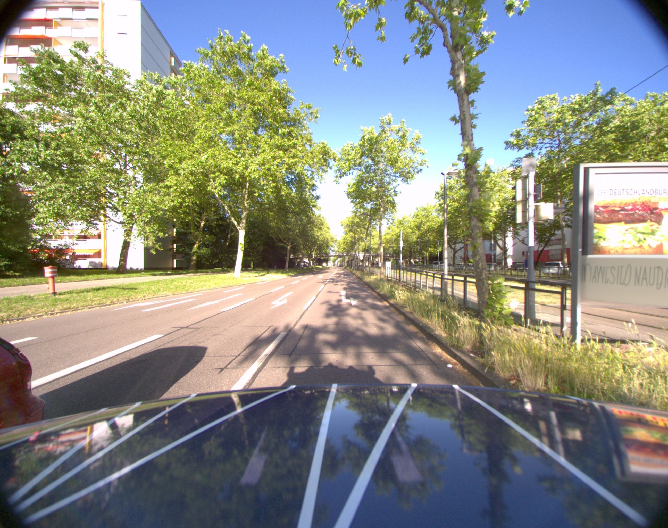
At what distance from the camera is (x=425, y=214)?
132 ft

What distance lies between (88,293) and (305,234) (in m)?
36.1

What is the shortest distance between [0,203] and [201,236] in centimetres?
1695

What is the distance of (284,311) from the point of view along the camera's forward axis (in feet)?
28.8

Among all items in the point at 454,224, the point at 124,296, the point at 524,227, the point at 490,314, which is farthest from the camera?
the point at 454,224

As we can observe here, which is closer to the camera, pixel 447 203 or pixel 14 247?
pixel 447 203

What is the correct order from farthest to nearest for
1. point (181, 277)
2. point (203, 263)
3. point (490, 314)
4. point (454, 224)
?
point (203, 263)
point (454, 224)
point (181, 277)
point (490, 314)

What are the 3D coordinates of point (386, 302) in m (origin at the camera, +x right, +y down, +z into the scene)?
(2.01, 1.39, 9.20)

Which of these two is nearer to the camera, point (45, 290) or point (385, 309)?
point (385, 309)

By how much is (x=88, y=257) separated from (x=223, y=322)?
44150mm

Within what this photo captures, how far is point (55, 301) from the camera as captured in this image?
941 cm

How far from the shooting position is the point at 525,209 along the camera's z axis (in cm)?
562

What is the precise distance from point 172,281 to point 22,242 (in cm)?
801

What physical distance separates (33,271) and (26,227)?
300cm

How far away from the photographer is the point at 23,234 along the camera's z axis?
14633 millimetres

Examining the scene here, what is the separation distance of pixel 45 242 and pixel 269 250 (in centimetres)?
4118

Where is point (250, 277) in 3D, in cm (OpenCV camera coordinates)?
(-930, 113, 2572)

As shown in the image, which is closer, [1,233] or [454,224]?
[1,233]

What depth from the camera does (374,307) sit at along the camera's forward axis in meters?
8.83

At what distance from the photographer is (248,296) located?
1310cm

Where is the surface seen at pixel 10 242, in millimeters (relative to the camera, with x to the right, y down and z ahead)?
(-18896, -1390, 13637)

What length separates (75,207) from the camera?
557 inches

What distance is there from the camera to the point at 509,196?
31.0 m
